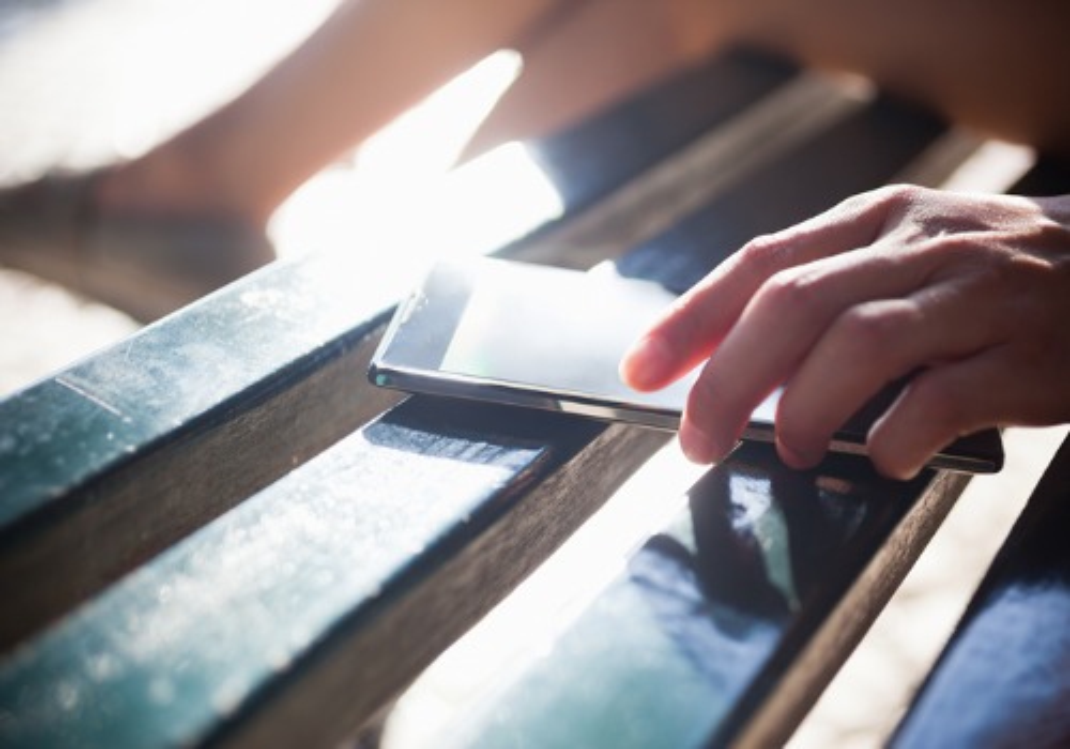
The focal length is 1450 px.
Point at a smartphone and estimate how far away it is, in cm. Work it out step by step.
Location: (566, 352)
Opposite edges: (394, 313), (1002, 450)
Span in the image = sqrt((1002 - 394)**2 + (450 - 313)**2) = 623 px
Real span ~ 13.8 cm
Distance from the camera = focal length * real span / span in the image = 1450 * 13.8 / 623 = 32.1 cm
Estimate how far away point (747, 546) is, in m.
0.277
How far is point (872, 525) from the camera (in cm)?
28.2
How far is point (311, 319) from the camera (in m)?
0.340
